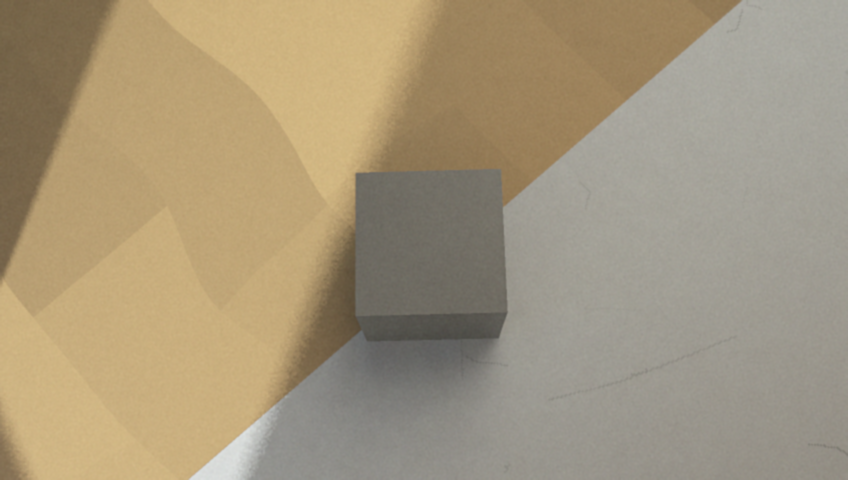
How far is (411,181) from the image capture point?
26.2 cm

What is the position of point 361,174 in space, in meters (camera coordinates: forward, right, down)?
(0.263, -0.017, -0.018)

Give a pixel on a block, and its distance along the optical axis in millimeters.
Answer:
(430, 255), 256 millimeters

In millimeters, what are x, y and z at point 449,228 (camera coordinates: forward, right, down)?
(258, 7, -3)

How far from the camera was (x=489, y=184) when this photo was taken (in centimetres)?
26.1

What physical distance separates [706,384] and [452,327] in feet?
0.263

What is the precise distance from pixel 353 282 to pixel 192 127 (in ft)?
0.246

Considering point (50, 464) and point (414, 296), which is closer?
point (414, 296)

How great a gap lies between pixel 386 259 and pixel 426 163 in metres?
0.060

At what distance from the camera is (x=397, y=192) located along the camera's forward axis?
0.261 m

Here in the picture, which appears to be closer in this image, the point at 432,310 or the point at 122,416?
the point at 432,310

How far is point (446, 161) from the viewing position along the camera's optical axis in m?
0.307

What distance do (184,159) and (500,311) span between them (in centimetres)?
12.2

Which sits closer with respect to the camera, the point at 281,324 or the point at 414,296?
the point at 414,296

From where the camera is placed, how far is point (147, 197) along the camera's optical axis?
12.01 inches

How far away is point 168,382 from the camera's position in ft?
0.948

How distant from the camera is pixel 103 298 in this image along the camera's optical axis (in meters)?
0.296

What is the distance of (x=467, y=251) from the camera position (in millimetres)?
256
